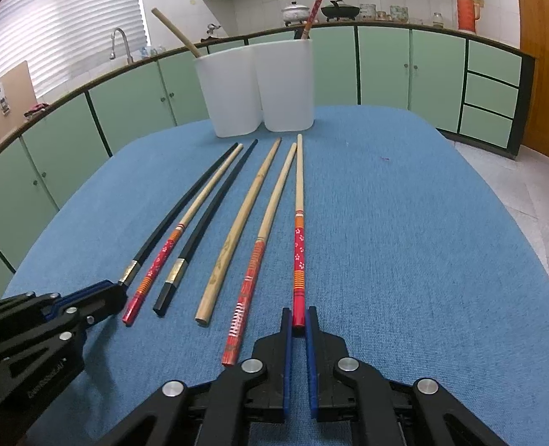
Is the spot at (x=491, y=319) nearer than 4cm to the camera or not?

No

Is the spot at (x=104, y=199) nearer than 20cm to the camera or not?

No

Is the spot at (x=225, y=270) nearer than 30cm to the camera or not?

Yes

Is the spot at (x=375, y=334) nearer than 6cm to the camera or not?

No

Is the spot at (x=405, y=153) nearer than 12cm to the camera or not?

No

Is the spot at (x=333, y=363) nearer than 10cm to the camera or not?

Yes

